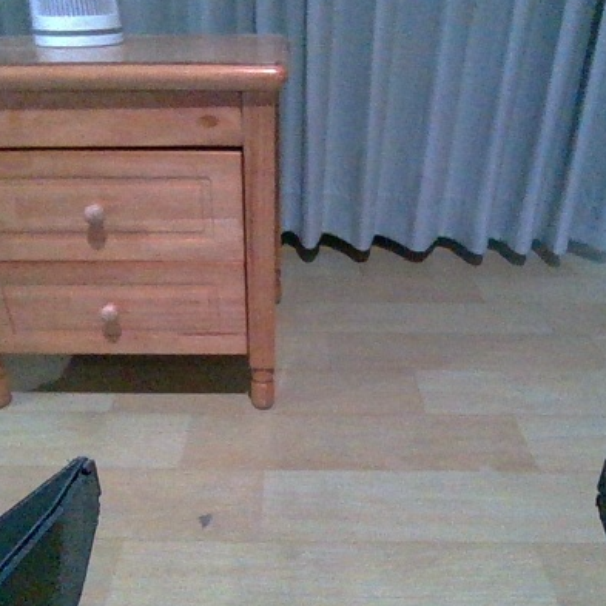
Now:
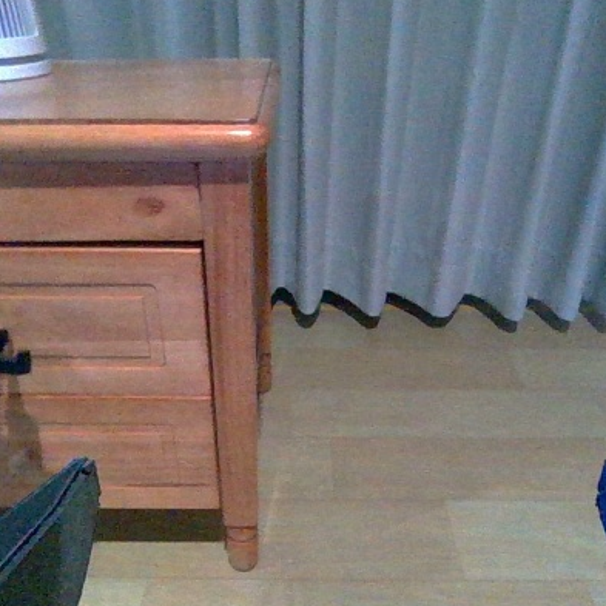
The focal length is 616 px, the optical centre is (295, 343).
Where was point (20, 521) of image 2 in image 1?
on the gripper
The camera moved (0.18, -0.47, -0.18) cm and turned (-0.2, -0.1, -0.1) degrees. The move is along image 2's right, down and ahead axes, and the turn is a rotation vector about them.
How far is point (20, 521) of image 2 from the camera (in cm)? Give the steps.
Same point in image 1: it moves with the camera, so can't triangulate
Depth by eye ≈ 8.2 cm
